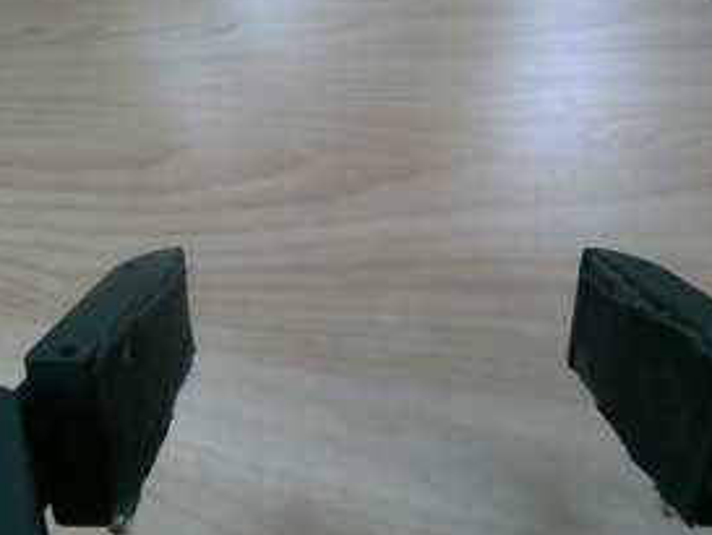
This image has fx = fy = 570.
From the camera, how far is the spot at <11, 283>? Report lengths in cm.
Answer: 18.0 cm, roughly.
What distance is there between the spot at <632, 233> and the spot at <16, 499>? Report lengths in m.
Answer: Around 0.160 m, point to point.
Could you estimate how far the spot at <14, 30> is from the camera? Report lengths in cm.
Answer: Somewhere near 31.1 cm.
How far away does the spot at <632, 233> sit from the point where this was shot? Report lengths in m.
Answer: 0.163 m.
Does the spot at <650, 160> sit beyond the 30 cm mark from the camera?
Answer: No
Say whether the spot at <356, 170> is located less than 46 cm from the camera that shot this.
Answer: Yes
